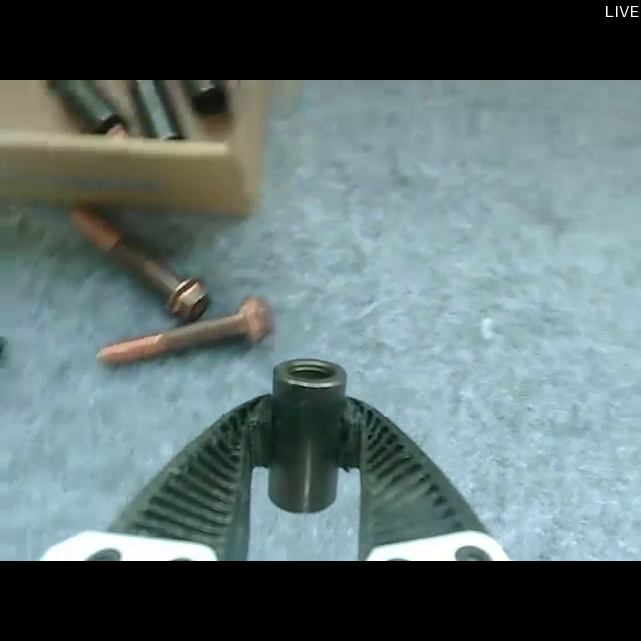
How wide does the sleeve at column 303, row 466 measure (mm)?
16 millimeters.
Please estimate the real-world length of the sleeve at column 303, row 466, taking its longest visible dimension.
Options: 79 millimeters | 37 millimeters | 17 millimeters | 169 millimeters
37 millimeters
